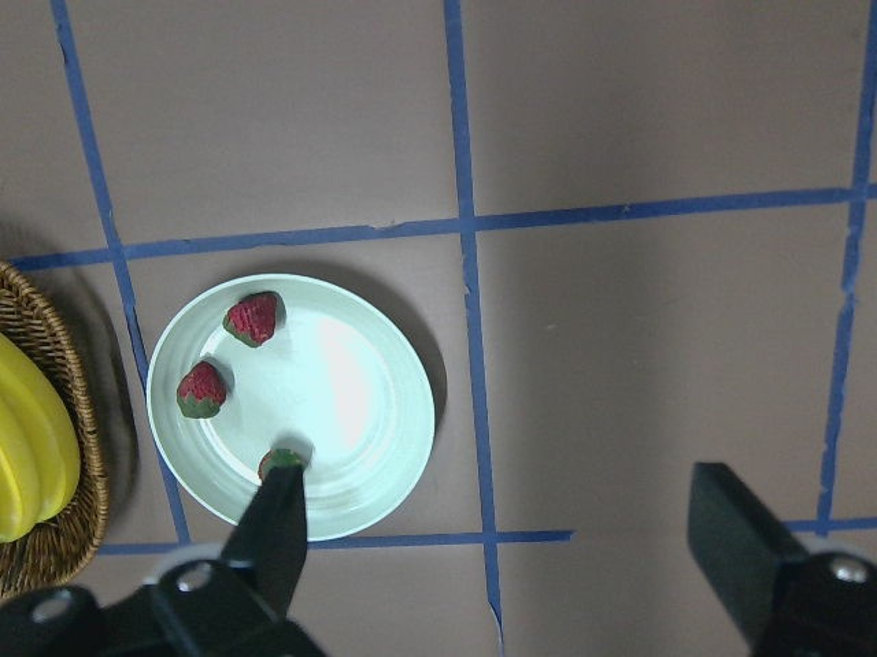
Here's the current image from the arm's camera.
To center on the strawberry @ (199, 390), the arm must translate left.
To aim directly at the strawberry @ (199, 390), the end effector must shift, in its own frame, down.
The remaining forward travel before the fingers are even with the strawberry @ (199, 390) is 25.6 cm.
